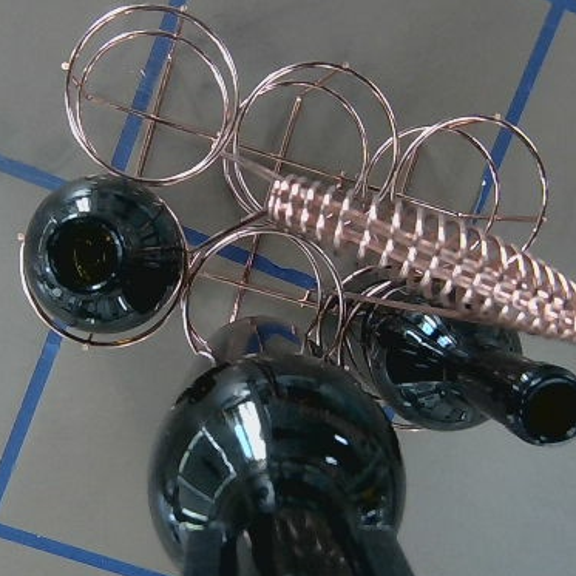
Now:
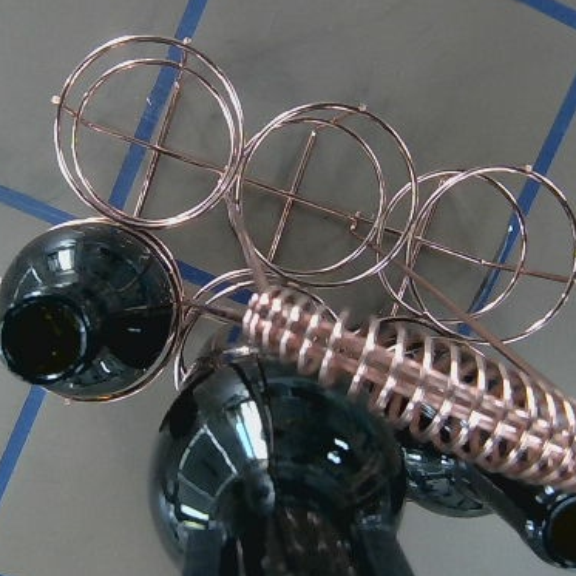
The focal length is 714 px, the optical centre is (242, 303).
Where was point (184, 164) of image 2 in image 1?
[178, 132]
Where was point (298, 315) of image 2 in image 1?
[313, 196]
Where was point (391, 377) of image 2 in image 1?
[390, 241]
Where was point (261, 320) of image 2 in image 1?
[283, 203]
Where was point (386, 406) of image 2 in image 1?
[389, 269]
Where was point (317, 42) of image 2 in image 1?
[298, 13]
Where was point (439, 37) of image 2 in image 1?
[411, 6]
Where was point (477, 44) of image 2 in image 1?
[447, 11]
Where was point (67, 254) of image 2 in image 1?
[84, 202]
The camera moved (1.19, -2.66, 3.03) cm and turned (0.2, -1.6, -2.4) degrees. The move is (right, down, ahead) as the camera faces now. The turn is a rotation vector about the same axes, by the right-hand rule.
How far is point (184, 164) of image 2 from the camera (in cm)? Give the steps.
Match in image 1: (178, 132)
Lens distortion: small
Without the rotation = (178, 132) rotated by (-0.2, 1.6, 2.4) degrees = (205, 133)
Shift in y = 133 − 164 = -31 px
Pixels from centre = 133 − 303 = -170 px
Depth = (focal length × move down − pixels from centre × move ahead) ÷ shift = (714 × (-2.66) − (-170) × 3.03) ÷ (-31) = (-1899.24 − (-515.1)) ÷ (-31) = -1384.14 ÷ (-31) = 44.6 cm
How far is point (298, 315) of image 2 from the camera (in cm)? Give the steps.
Match in image 1: (313, 196)
Lens distortion: small
Without the rotation = (313, 196) rotated by (-0.2, 1.6, 2.4) degrees = (338, 202)
Shift in y = 202 − 315 = -113 px
Pixels from centre = 202 − 303 = -101 px
Depth = (focal length × move down − pixels from centre × move ahead) ÷ shift = (714 × (-2.66) − (-101) × 3.03) ÷ (-113) = (-1899.24 − (-306.03)) ÷ (-113) = -1593.21 ÷ (-113) = 14.1 cm
